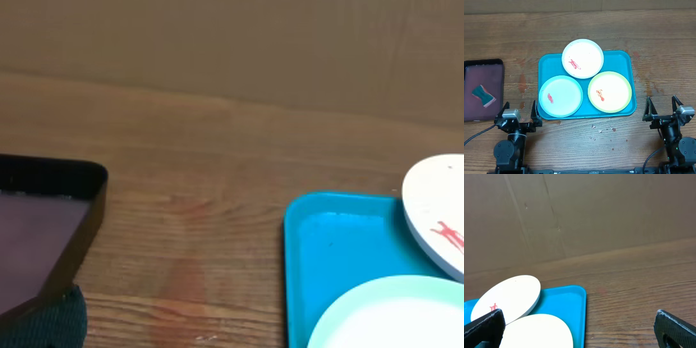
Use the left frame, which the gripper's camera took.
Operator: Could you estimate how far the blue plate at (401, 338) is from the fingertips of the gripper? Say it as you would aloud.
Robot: twenty-two centimetres
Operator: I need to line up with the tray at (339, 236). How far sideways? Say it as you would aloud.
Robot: five centimetres to the right
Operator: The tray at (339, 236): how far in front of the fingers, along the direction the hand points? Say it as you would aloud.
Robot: twenty-three centimetres
